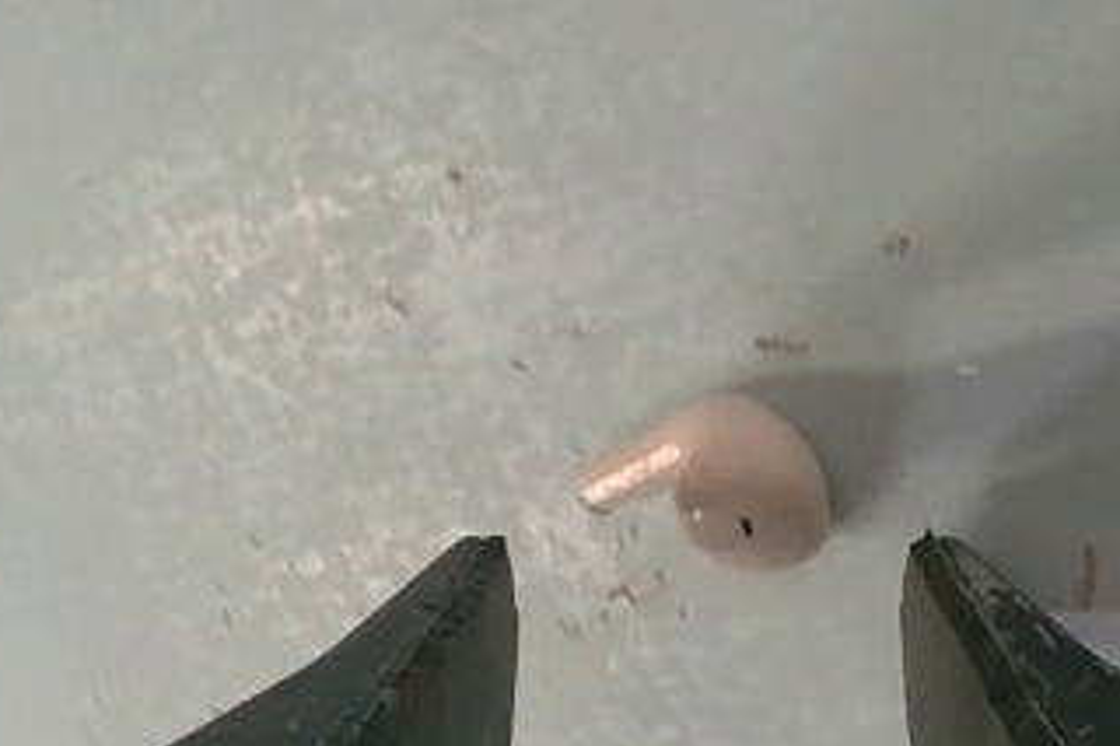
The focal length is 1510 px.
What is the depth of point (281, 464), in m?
0.199
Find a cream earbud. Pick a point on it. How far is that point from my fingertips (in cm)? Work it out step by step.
Where the fingertips would meet: pixel (710, 569), depth ≈ 14.9 cm
Cream earbud: pixel (729, 457), depth ≈ 15.8 cm
Ahead = object depth − fingertip depth = 15.8 − 14.9 = 0.9 cm
Right of the fingertips ≈ 0.2 cm
Down from the fingertips ≈ -1.1 cm
Total distance = √(ahead² + right² + down²) = √(0.9² + 0.2² + (-1.1)²) = 1.4 cm
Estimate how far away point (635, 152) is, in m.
0.151
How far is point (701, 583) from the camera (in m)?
0.168
